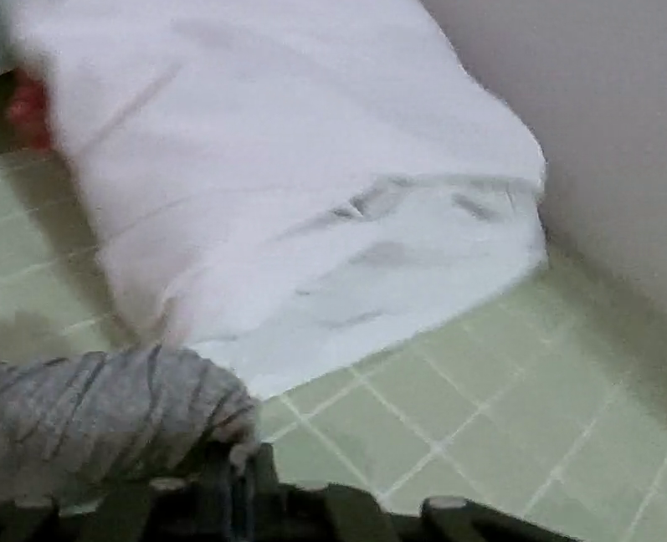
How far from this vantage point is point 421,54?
33.6 centimetres

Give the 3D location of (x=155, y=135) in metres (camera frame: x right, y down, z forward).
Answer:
(-0.069, -0.054, 0.235)

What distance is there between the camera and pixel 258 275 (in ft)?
0.736

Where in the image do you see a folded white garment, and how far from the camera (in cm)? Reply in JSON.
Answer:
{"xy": [272, 125], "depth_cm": 24.3}

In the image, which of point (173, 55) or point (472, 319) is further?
point (472, 319)

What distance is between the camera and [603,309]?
376 millimetres

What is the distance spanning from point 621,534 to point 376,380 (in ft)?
0.450

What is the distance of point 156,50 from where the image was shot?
0.848 feet

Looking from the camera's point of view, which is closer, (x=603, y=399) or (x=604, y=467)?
(x=604, y=467)

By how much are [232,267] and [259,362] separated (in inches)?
1.91

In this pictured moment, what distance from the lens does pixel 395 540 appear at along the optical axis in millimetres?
78

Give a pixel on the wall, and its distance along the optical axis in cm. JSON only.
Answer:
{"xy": [649, 16], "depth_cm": 32.2}

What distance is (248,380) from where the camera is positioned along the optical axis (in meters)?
0.247

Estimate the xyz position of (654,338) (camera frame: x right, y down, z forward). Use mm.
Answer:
(211, 41, 368)

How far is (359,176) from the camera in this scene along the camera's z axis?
24.5 cm

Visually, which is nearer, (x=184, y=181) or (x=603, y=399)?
(x=184, y=181)

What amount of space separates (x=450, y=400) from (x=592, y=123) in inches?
8.29

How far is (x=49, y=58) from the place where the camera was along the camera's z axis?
0.846 feet

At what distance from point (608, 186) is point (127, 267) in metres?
0.303
